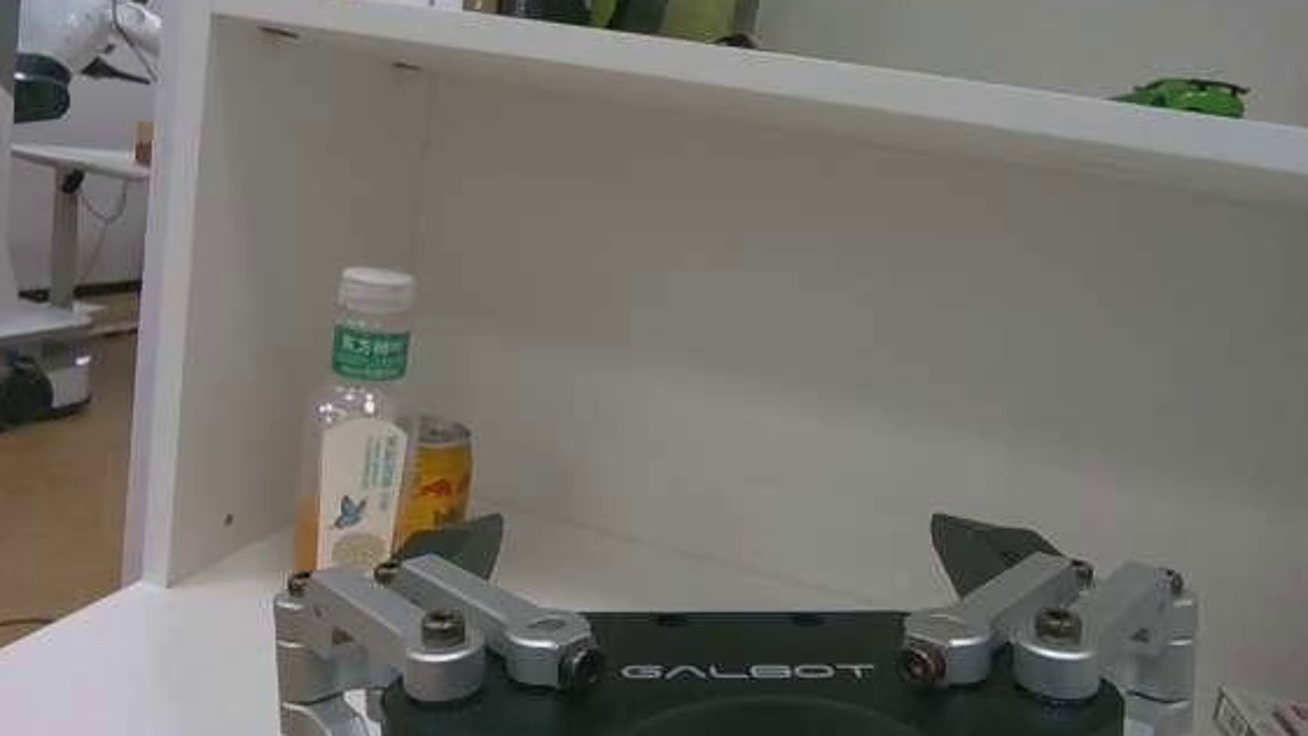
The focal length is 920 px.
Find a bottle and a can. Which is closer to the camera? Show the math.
Bottle: pixel (353, 466), depth ≈ 49.7 cm
Can: pixel (437, 505), depth ≈ 59.0 cm
Depths: 49.7 < 59.0
Closer: bottle
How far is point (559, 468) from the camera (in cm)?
72.1
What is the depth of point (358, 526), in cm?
50.6
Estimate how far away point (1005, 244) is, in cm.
61.8
